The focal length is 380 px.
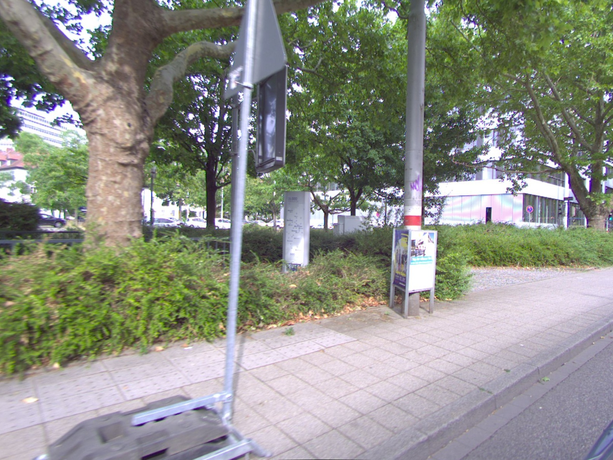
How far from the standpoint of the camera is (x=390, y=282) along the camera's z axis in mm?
6415

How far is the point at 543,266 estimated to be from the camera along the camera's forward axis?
13442 mm

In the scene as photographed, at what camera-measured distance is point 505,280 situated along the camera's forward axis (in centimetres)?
973

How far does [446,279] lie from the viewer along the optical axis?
722cm

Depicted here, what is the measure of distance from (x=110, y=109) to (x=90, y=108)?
192 mm

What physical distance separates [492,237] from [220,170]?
1122 centimetres

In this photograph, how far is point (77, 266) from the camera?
363 cm

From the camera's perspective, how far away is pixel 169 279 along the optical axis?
4.18 meters

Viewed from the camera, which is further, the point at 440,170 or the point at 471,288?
the point at 440,170

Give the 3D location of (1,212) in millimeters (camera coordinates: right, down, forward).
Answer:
(-7058, -401, 9164)

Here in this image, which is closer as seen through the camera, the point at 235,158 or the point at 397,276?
the point at 397,276

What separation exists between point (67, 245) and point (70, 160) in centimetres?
5539

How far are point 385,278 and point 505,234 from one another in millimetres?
10720

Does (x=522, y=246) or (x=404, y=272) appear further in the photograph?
(x=522, y=246)

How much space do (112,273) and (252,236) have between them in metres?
8.57

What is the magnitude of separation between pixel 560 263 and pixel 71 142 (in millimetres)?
79064

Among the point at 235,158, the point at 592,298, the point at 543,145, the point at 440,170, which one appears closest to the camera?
the point at 235,158

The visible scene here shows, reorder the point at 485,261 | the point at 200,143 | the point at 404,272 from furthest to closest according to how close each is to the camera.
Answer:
the point at 200,143, the point at 485,261, the point at 404,272

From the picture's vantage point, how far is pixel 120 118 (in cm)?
424

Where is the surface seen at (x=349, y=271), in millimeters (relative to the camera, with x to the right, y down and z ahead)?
(739, 678, 6407)

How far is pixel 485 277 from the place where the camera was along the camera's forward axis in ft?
34.0

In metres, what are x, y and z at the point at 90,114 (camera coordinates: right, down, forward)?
(-2.29, -1.18, 4.15)

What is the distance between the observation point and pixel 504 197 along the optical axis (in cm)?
4262
